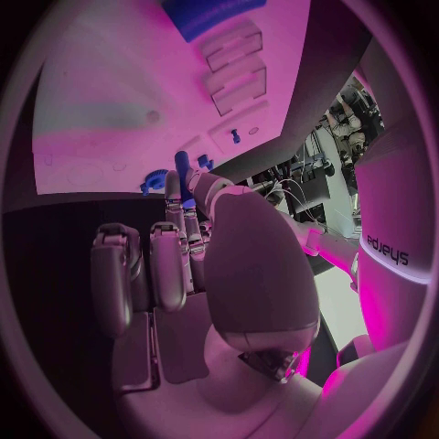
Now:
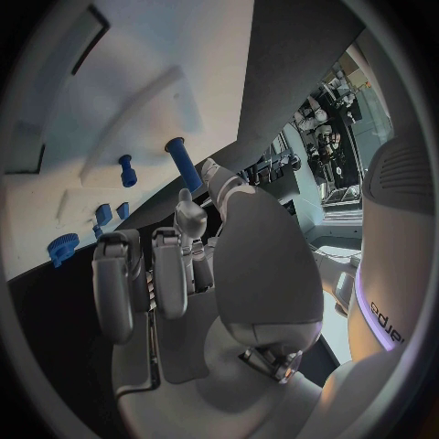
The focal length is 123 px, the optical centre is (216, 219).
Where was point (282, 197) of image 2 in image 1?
[312, 199]
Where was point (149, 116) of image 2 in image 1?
[252, 115]
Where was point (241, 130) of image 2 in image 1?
[284, 127]
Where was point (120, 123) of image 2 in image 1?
[243, 114]
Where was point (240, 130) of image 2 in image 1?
[283, 127]
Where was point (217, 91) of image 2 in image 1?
[276, 109]
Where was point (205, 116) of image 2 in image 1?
[269, 119]
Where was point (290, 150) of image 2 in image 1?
[323, 154]
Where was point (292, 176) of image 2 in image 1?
[323, 181]
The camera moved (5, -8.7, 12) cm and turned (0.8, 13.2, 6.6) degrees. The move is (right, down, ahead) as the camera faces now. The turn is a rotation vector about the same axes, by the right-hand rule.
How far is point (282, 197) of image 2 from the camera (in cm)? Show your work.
Same point in image 1: (312, 199)
Lens distortion: too large to triangulate
Estimated depth ≈ 133.3 cm
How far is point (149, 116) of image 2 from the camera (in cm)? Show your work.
Same point in image 1: (252, 115)
Lens distortion: too large to triangulate
Estimated depth ≈ 6.7 cm
